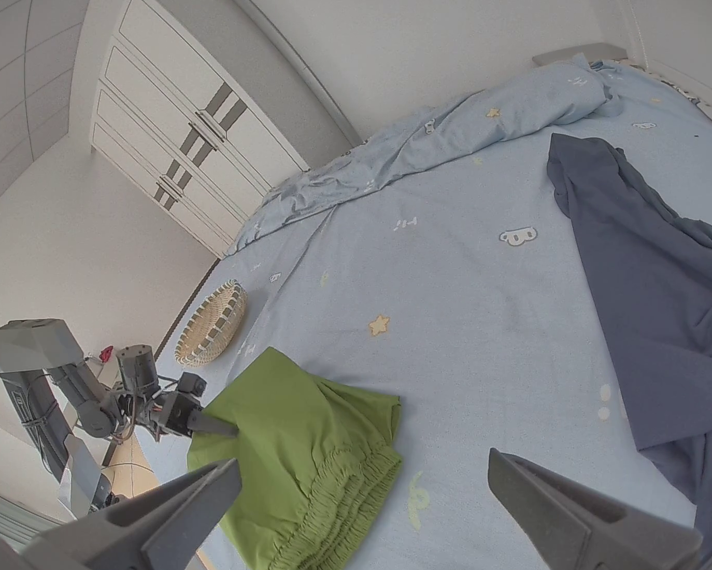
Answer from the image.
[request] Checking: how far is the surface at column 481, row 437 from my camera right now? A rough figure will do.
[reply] 8 in.
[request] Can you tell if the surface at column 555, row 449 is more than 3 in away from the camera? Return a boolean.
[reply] True
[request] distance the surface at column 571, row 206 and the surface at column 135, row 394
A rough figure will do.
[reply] 26 in.
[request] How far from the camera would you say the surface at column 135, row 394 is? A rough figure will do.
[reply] 12 in.
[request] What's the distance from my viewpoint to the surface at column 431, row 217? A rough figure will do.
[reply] 19 in.
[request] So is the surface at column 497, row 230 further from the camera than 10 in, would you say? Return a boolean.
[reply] True
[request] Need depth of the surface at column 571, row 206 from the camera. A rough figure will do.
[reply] 12 in.
